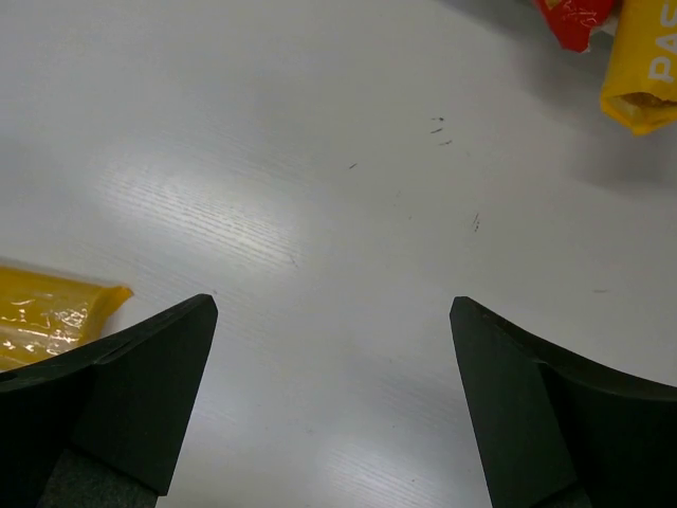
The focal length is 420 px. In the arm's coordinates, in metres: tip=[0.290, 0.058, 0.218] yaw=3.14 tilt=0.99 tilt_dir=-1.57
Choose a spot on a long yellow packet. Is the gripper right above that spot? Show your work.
Long yellow packet: pixel (640, 85)
Where the gripper would land: (345, 302)
Error right in the image ≈ 0.170 m
Error up in the image ≈ 0.123 m
Image right, in the arm's axes = (cos(yaw), sin(yaw)) = (cos(3.14), sin(3.14)) = (-1.000, 0.002)
Image up, in the arm's axes = (-sin(yaw), cos(yaw)) = (-0.002, -1.000)
Move = error right × image right + error up × image up = 0.170 × (-1.000, 0.002) + 0.123 × (-0.002, -1.000) = (-0.170, -0.123) m
Target = tip + move = (0.290, 0.058) + (-0.170, -0.123) = (0.120, -0.065) m
Length of the move = √((-0.170)² + (-0.123)²) = 0.210 m
Lined up (within 0.02 m)? 0.210 ≥ 0.02, so no
